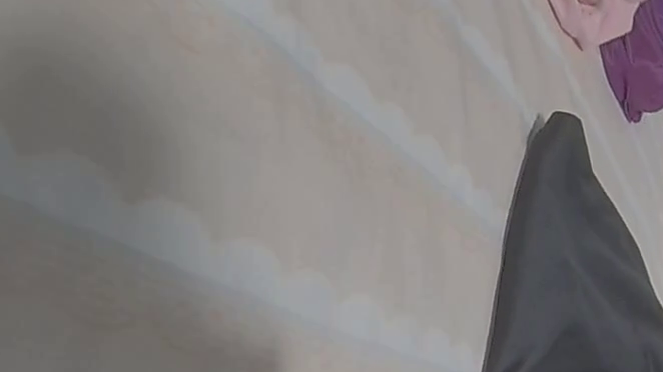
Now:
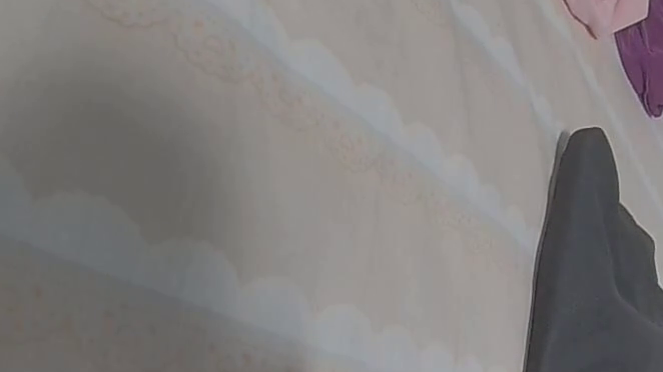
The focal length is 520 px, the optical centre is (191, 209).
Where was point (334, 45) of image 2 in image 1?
[360, 67]
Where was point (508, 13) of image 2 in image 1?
[504, 31]
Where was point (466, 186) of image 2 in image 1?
[463, 190]
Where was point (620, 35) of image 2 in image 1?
[605, 47]
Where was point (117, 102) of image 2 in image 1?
[192, 120]
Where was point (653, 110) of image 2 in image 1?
[633, 117]
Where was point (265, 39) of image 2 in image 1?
[307, 63]
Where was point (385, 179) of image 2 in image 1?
[397, 184]
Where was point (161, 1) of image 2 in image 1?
[226, 30]
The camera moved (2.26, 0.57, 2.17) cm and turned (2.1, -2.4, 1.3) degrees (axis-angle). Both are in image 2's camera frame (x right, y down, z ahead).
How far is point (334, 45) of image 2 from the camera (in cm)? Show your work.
In image 1: (360, 67)
Lens distortion: too large to triangulate
Estimated depth: about 16.1 cm
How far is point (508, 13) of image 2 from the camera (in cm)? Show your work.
In image 1: (504, 31)
Lens distortion: too large to triangulate
Estimated depth: about 23.8 cm
